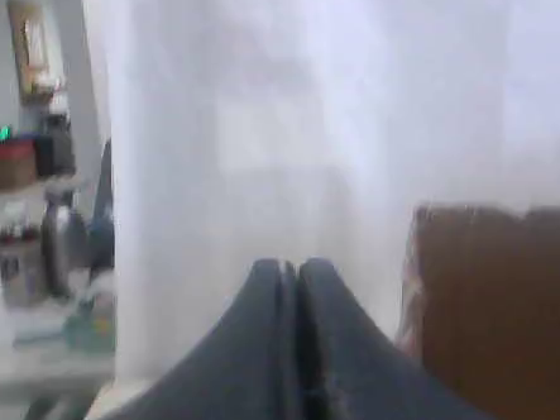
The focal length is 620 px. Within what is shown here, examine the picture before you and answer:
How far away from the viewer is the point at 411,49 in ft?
2.144

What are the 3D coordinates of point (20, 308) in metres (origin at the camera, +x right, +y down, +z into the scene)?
(-0.359, 0.135, 0.897)

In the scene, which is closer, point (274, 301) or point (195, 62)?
point (274, 301)

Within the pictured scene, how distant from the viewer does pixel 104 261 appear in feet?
3.176

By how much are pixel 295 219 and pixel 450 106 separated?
21.1cm

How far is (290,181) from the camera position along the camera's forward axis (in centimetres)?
68.4

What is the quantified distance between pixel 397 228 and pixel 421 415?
64.4 centimetres

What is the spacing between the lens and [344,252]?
27.65 inches

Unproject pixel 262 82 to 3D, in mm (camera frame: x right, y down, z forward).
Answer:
(-19, -136, 659)

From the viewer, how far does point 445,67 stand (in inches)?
25.90

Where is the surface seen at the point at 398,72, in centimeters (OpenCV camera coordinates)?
(12.8, -14.8, 66.0)

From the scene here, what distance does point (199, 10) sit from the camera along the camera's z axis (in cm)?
63.0

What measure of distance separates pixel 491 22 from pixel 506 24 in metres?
0.016

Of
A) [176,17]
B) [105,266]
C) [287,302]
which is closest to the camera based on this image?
[287,302]

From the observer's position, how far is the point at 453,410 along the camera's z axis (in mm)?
70

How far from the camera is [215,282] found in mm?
710

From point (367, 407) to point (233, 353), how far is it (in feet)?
0.066

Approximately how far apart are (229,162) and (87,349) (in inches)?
11.17

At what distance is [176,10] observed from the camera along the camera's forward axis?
24.60 inches

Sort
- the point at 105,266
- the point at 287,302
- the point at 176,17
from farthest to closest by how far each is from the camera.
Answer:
the point at 105,266
the point at 176,17
the point at 287,302

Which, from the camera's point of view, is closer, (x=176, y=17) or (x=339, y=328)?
(x=339, y=328)

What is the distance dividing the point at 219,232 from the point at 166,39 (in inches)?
8.45
